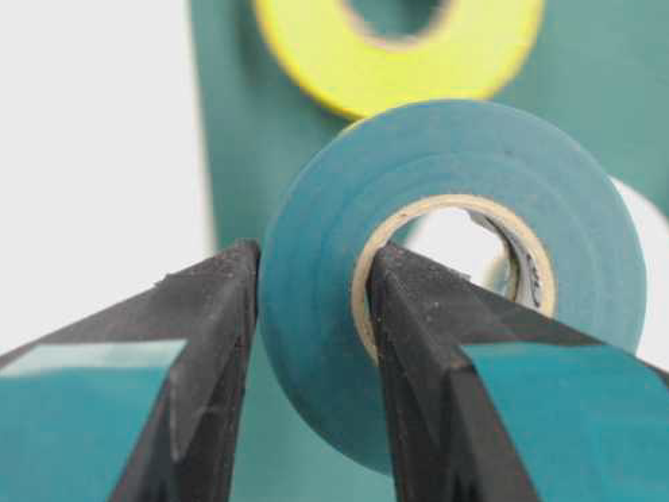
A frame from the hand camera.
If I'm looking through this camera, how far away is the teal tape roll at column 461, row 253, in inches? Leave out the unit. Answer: 9.3
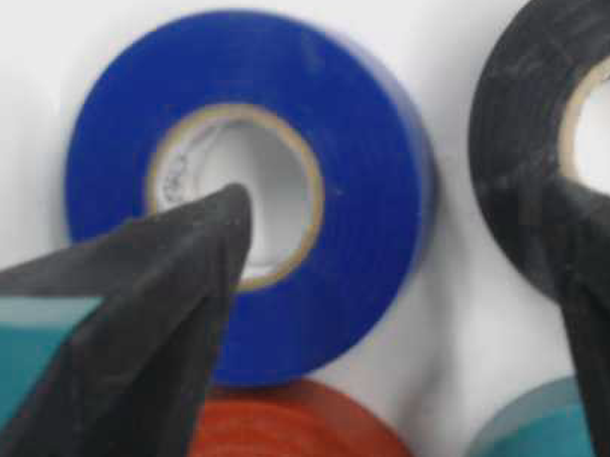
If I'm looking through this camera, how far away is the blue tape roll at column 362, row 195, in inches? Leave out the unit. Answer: 7.1
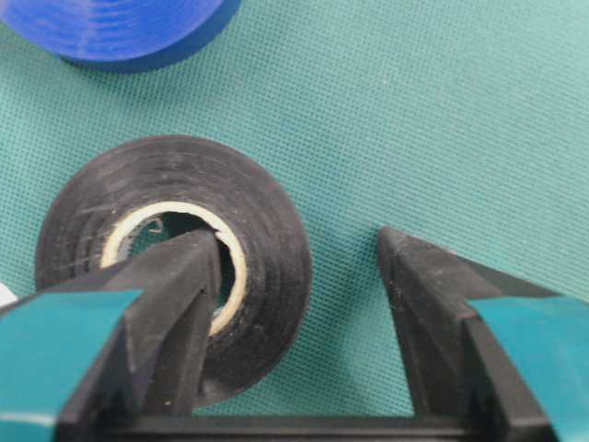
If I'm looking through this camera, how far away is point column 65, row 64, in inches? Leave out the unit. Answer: 6.3
